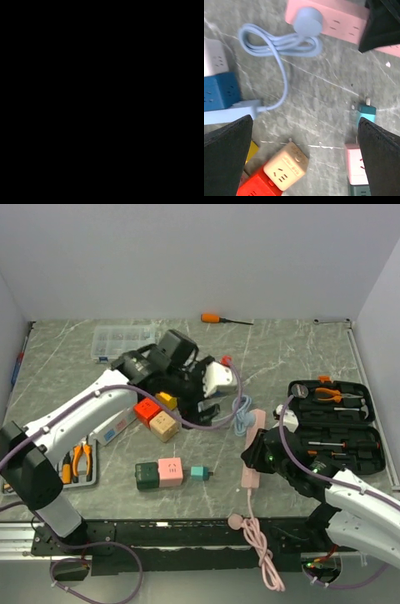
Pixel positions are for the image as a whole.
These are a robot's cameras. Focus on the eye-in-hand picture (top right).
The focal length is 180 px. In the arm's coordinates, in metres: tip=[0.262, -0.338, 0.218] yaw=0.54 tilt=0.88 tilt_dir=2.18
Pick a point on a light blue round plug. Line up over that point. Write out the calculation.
Light blue round plug: at (307, 21)
Going straight down, the gripper lands at: (317, 107)
Offset right in the picture ≈ -0.007 m
Offset up in the picture ≈ 0.111 m
Picture right, in the arm's axes = (cos(yaw), sin(yaw)) = (cos(0.54), sin(0.54)) = (0.858, 0.514)
Picture up, in the arm's axes = (-sin(yaw), cos(yaw)) = (-0.514, 0.858)
Move = offset right × picture right + offset up × picture up = -0.007 × (0.858, 0.514) + 0.111 × (-0.514, 0.858) = (-0.063, 0.092) m
Target = tip + move = (0.262, -0.338) + (-0.063, 0.092) = (0.199, -0.246) m
Length of the move = √((-0.063)² + 0.092²) = 0.112 m
Already lined up (within 0.02 m)? 0.112 ≥ 0.02, so no
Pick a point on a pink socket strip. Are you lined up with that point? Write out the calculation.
Pink socket strip: at (336, 18)
Going straight down, the gripper lands at: (317, 107)
Offset right in the picture ≈ 0.029 m
Offset up in the picture ≈ 0.119 m
Picture right, in the arm's axes = (cos(yaw), sin(yaw)) = (cos(0.54), sin(0.54)) = (0.858, 0.514)
Picture up, in the arm's axes = (-sin(yaw), cos(yaw)) = (-0.514, 0.858)
Move = offset right × picture right + offset up × picture up = 0.029 × (0.858, 0.514) + 0.119 × (-0.514, 0.858) = (-0.036, 0.117) m
Target = tip + move = (0.262, -0.338) + (-0.036, 0.117) = (0.226, -0.221) m
Length of the move = √((-0.036)² + 0.117²) = 0.122 m
Lined up (within 0.02 m)? 0.122 ≥ 0.02, so no
